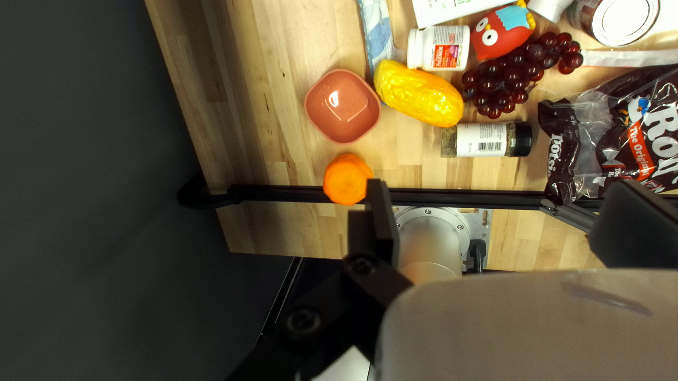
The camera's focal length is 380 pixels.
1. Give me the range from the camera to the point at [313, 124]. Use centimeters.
Around 52.5cm.
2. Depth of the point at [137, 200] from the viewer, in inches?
Its depth is about 21.8in.
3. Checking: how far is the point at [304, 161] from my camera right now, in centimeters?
It's 59.7cm away.
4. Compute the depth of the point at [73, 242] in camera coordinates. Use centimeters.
It's about 46.0cm away.
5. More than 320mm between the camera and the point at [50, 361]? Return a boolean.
true
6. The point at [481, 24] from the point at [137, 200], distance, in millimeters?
That's roughly 510mm.
